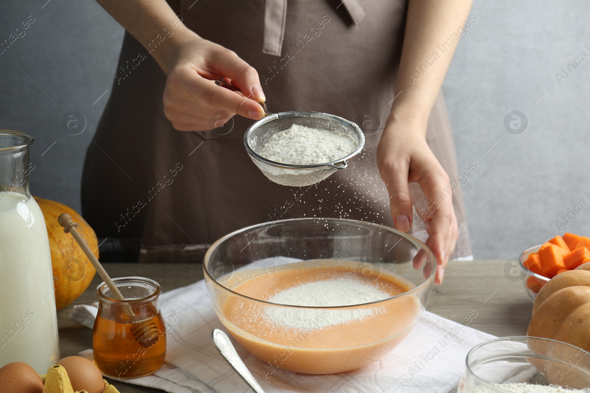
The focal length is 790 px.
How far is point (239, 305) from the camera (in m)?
0.77
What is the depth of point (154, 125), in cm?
114.4
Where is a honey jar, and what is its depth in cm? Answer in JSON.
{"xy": [129, 329], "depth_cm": 76.1}
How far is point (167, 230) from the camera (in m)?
1.16
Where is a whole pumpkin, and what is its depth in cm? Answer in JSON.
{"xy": [68, 253], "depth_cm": 87.4}
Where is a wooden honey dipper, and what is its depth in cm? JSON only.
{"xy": [137, 328], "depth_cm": 76.2}
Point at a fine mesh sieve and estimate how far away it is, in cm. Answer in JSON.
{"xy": [285, 123], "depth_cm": 92.6}
